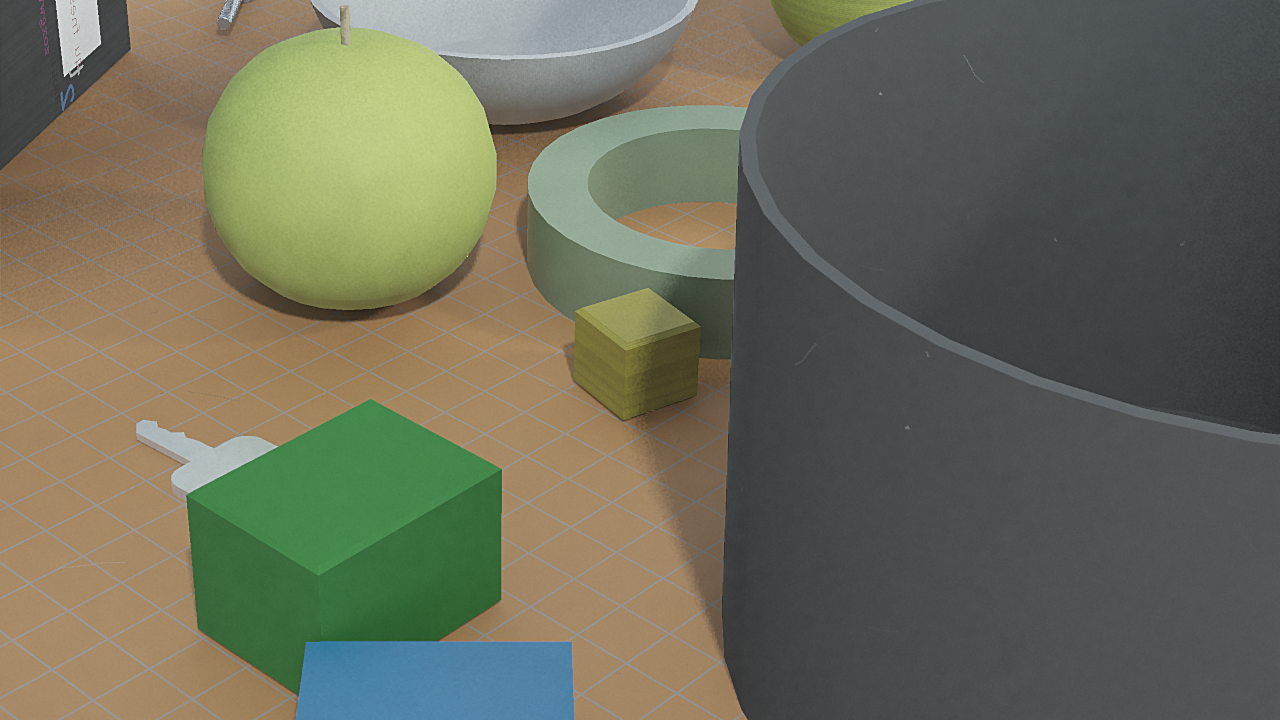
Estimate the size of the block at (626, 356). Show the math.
Actual size ≈ 3.5 cm
Endpoints: (574, 372), (700, 334)
Size in pixels = √((700 - 574)² + (372 - 334)²) = 132 px
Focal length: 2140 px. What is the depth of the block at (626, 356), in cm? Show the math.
Depth = focal length × actual size / size in pixels = 2140 × 3.5 / 132 = 56.7 cm
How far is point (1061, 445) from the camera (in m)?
0.338
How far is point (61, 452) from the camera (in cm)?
51.5
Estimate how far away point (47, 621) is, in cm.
45.9
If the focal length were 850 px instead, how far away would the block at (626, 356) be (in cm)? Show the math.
Depth = focal length × actual size / size in pixels = 850 × 3.5 / 132 = 22.5 cm
